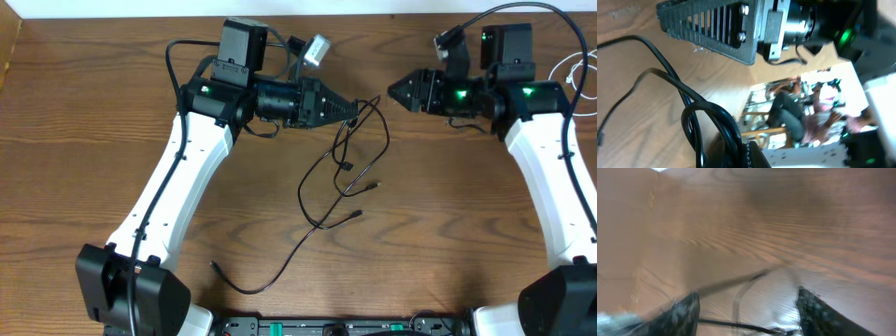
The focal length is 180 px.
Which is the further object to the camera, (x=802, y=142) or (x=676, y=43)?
(x=802, y=142)

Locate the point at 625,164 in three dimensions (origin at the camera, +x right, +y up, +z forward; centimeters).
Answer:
(-22.2, -14.8, 31.9)

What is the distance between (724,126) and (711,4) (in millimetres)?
101

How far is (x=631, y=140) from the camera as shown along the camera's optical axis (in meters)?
0.339

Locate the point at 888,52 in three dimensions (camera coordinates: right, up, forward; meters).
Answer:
(0.153, 0.034, 0.204)

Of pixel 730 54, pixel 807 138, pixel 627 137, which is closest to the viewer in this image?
pixel 730 54

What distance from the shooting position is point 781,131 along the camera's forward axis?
1.997m

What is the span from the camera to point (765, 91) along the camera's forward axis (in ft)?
13.270

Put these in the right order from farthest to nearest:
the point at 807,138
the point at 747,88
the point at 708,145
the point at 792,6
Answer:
the point at 807,138, the point at 747,88, the point at 708,145, the point at 792,6

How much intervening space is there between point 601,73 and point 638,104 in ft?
0.294

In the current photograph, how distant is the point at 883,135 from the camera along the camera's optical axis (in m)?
0.289

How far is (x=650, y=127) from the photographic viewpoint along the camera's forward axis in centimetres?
38.1

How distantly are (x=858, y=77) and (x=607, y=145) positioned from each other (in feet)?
1.313

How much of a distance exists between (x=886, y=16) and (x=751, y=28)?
2.543 feet

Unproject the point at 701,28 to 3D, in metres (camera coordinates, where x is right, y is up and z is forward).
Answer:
(-0.038, 0.047, 0.152)

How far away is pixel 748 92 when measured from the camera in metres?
0.909

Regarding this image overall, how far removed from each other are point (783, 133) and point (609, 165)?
1.908 m

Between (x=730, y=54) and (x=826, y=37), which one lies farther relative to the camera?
(x=826, y=37)

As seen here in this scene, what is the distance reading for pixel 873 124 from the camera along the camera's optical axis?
0.285m

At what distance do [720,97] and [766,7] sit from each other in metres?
0.536

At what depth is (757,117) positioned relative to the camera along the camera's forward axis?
236.2cm

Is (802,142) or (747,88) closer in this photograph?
(747,88)

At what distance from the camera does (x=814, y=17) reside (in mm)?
205
